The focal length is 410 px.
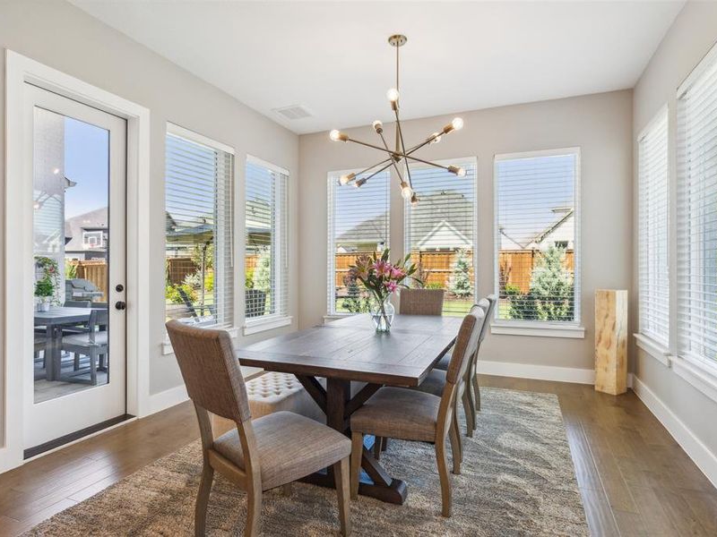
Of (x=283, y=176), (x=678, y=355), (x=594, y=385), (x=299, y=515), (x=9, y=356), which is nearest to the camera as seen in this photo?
(x=299, y=515)

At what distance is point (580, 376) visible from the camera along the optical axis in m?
4.14

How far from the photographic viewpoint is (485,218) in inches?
179

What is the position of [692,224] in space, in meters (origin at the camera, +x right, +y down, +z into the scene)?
(2.23, -0.30, 2.70)

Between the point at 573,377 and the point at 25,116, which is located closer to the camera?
the point at 25,116

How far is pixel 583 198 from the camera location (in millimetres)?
4158

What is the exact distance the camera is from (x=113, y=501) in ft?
6.67

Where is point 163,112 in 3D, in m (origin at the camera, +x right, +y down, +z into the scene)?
(-1.62, -1.30, 3.43)

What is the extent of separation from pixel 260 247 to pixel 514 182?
2.95 meters

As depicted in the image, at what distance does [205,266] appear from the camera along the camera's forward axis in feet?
13.0

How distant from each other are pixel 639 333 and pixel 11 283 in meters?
4.84

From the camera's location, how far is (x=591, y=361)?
13.5ft

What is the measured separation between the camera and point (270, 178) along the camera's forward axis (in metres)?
4.96

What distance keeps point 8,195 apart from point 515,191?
428 cm

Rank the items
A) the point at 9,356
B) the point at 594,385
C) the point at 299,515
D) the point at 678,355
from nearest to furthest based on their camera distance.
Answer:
the point at 299,515 < the point at 9,356 < the point at 678,355 < the point at 594,385

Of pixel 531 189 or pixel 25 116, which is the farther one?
pixel 531 189

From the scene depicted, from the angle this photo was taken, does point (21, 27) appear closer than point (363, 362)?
No

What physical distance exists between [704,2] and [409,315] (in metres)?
2.96

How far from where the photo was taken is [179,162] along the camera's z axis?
3660mm

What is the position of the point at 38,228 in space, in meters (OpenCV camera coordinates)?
(-2.05, -0.26, 2.65)

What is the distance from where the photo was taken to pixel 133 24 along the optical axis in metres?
2.97

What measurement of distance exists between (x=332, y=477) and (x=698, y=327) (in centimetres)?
248

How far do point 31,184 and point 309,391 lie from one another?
2128 millimetres
